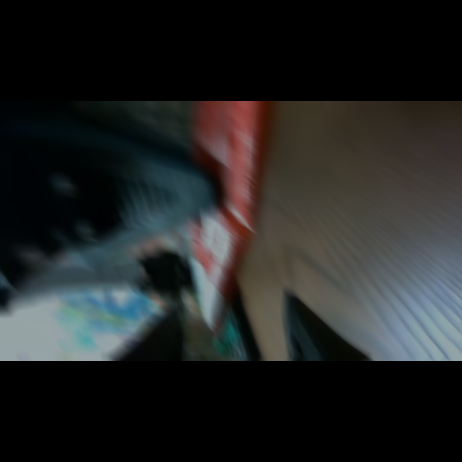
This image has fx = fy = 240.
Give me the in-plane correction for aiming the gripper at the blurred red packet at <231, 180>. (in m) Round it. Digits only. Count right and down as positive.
+0.00, -0.05
